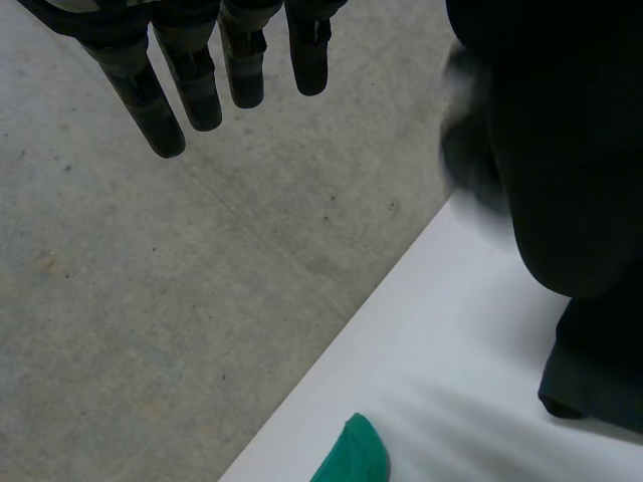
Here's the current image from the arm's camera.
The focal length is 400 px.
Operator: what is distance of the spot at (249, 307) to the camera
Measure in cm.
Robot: 64.7 cm, roughly.
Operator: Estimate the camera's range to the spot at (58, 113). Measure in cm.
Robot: Close to 58.8 cm.
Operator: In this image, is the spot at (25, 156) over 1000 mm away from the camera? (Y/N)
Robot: N
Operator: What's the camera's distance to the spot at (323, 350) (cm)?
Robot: Depth: 67.6 cm.
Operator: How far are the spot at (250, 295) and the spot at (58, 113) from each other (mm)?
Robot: About 401 mm, straight-line.
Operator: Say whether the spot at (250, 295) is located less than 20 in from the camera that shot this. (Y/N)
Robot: N
